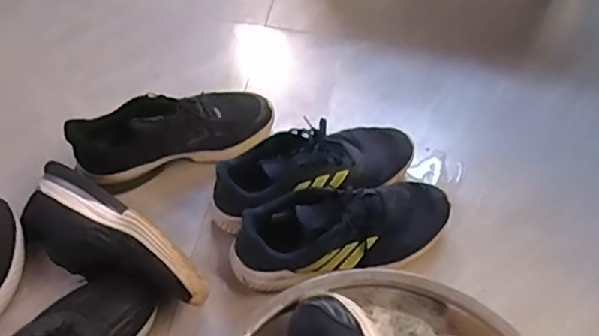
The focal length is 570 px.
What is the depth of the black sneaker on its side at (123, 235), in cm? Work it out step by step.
Edges: (35, 190), (201, 303)
Actual span parallel to the image plane ≈ 25.9 cm
Span in pixels = √((201 − 35)² + (303 − 190)²) = 201 px
Depth = focal length × actual span ÷ span in pixels = 570 × 25.9 ÷ 201 = 73.4 cm
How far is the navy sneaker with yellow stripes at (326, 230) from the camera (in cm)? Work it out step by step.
Edges: (229, 253), (450, 207)
Actual span parallel to the image plane ≈ 29.3 cm
Span in pixels = √((450 − 229)² + (253 − 207)²) = 226 px
Depth = focal length × actual span ÷ span in pixels = 570 × 29.3 ÷ 226 = 73.9 cm
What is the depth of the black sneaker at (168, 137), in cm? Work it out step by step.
Edges: (73, 153), (273, 109)
Actual span parallel to the image plane ≈ 30.1 cm
Span in pixels = √((273 − 73)² + (153 − 109)²) = 205 px
Depth = focal length × actual span ÷ span in pixels = 570 × 30.1 ÷ 205 = 83.7 cm
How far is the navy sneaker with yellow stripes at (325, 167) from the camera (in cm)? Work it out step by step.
Edges: (211, 205), (411, 140)
Actual span parallel to the image plane ≈ 29.1 cm
Span in pixels = √((411 − 211)² + (205 − 140)²) = 210 px
Depth = focal length × actual span ÷ span in pixels = 570 × 29.1 ÷ 210 = 79.0 cm
